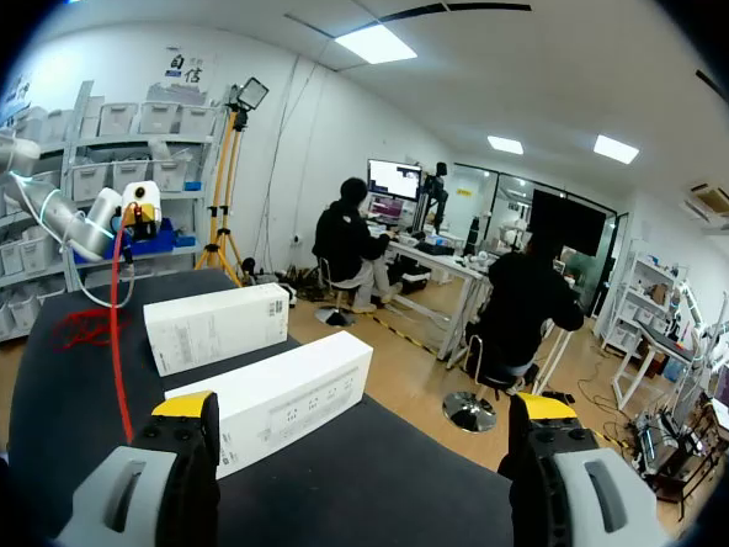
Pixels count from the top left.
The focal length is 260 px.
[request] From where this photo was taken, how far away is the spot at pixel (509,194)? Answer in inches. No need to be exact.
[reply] 191 inches.
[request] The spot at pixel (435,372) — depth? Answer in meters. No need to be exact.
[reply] 1.74 meters.
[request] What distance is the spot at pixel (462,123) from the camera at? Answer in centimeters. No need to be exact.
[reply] 355 centimeters.
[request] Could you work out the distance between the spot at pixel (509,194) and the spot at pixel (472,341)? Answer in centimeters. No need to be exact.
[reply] 498 centimeters.
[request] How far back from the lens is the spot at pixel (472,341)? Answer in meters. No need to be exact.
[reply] 1.18 meters.
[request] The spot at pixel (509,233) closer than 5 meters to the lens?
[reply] Yes.
